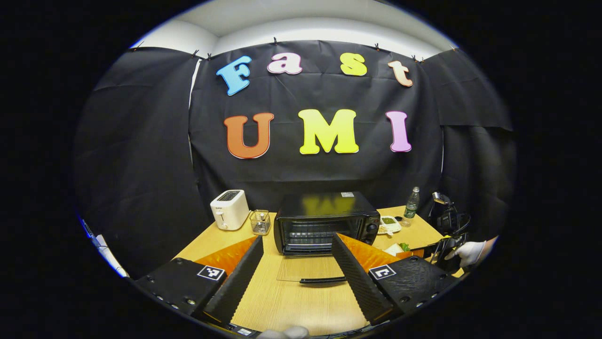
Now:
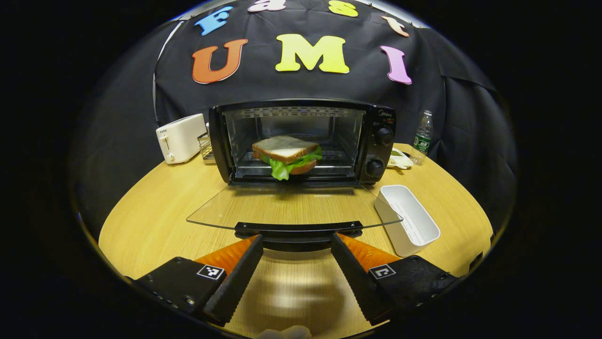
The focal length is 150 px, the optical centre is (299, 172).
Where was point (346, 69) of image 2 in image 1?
[356, 149]
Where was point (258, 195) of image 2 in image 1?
[299, 258]
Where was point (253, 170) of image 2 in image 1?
[296, 246]
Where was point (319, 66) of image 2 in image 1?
[334, 147]
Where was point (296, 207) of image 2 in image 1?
[322, 266]
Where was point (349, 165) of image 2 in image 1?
hidden
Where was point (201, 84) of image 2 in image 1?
[237, 158]
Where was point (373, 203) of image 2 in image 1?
hidden
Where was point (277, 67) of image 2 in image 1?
[301, 150]
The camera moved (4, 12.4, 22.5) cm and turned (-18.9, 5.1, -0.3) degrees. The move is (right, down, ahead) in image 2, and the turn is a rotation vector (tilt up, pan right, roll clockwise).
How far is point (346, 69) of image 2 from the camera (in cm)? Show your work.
In image 1: (356, 149)
Lens distortion: too large to triangulate
Depth by eye ≈ 50.2 cm
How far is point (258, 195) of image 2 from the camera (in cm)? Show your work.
In image 1: (299, 258)
Lens distortion: too large to triangulate
Depth by eye ≈ 28.4 cm
